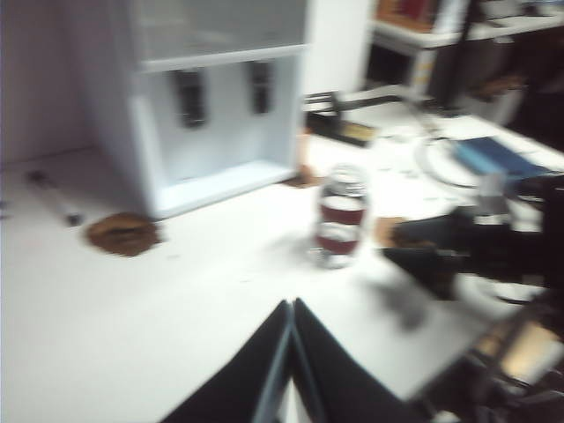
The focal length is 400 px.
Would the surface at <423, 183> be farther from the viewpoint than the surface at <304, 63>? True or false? True.
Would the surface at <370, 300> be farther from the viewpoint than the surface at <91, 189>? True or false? False.
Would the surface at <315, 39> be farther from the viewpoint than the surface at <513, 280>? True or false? True.
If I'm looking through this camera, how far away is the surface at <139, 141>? Approx. 52.6 cm.
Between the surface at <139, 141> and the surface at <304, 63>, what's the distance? Approx. 26.2 cm.
